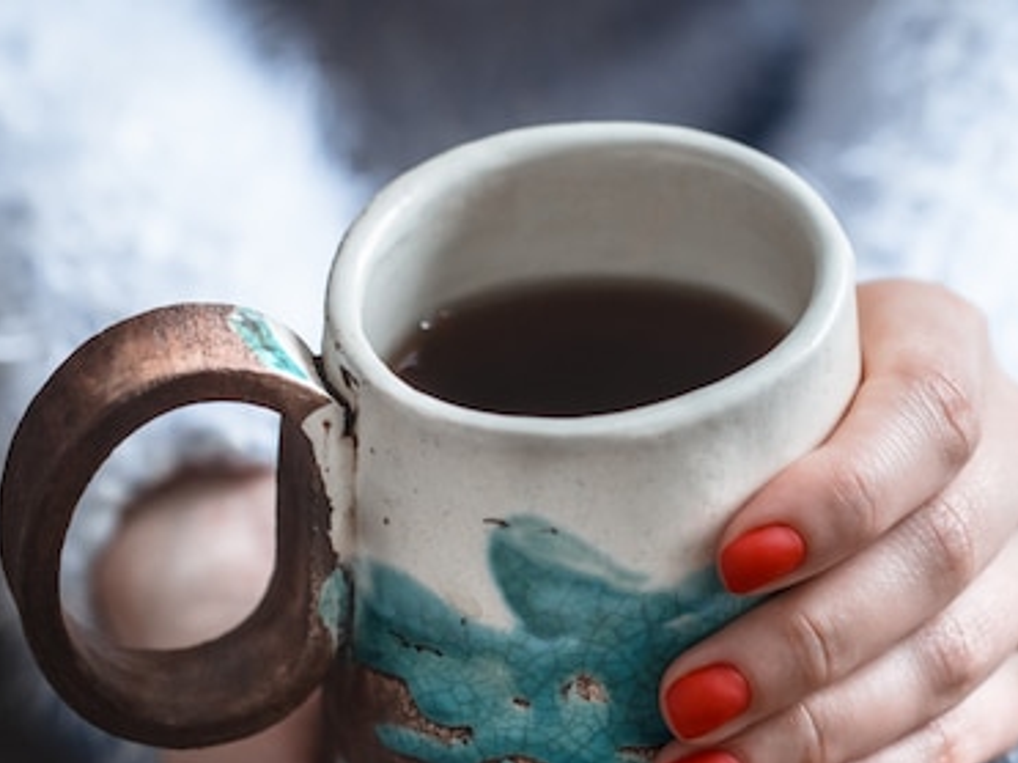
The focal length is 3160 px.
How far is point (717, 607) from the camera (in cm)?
50.1
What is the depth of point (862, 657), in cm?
52.1
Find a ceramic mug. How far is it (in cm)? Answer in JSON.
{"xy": [478, 544], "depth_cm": 48.9}
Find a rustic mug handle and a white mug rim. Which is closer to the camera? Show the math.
Rustic mug handle: at (72, 459), depth: about 48.2 cm
White mug rim: at (544, 144), depth: about 53.5 cm
Depths: 48.2 < 53.5
Answer: rustic mug handle
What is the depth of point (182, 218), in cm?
69.3
